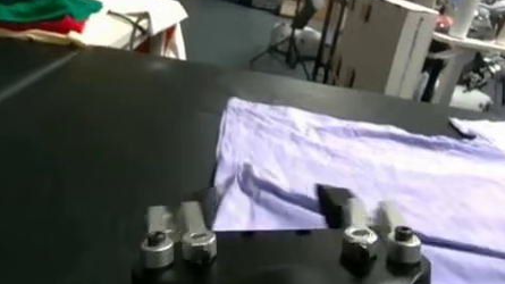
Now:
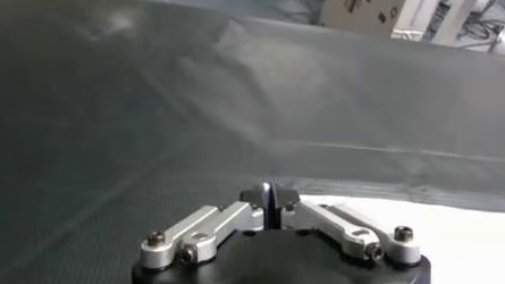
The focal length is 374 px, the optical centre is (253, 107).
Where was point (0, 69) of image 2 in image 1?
[92, 77]
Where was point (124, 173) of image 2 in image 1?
[156, 117]
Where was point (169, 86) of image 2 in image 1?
[183, 91]
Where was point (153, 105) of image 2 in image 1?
[174, 97]
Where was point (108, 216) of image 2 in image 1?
[146, 128]
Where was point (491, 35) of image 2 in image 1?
hidden
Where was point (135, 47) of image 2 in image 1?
[166, 75]
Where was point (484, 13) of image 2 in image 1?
hidden
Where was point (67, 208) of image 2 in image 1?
[127, 124]
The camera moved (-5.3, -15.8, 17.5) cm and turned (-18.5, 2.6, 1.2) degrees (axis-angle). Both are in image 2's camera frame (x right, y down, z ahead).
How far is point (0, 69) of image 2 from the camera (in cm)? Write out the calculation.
In image 1: (92, 77)
Lens distortion: small
Without the rotation = (92, 77) rotated by (18.5, -2.6, -1.2) degrees = (55, -51)
Disparity in y = -51 - 69 = -120 px
Pixels from centre = -51 - 107 = -158 px
Depth = (focal length * move down - pixels from centre * move ahead) / disparity = (374 * (-15.8) - (-158) * 17.5) / (-120) = (-5909.2 - (-2765)) / (-120) = -3144.2 / (-120) = 26.2 cm
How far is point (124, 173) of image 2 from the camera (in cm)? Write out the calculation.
In image 1: (156, 117)
Lens distortion: small
Without the rotation = (156, 117) rotated by (18.5, -2.6, -1.2) degrees = (132, -5)
Disparity in y = -5 - 173 = -178 px
Pixels from centre = -5 - 107 = -112 px
Depth = (focal length * move down - pixels from centre * move ahead) / disparity = (374 * (-15.8) - (-112) * 17.5) / (-178) = (-5909.2 - (-1960)) / (-178) = -3949.2 / (-178) = 22.2 cm
